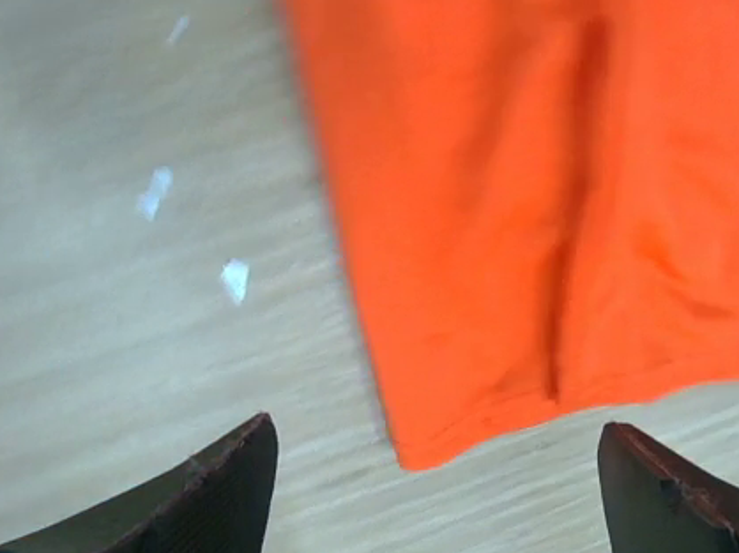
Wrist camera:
Right now, the small white scrap @ (234, 276) is fifteen centimetres from the gripper tips.
The left/right gap between the gripper fingers and the orange cloth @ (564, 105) measures four centimetres right.
The camera is separated from the orange cloth by twenty-six centimetres.
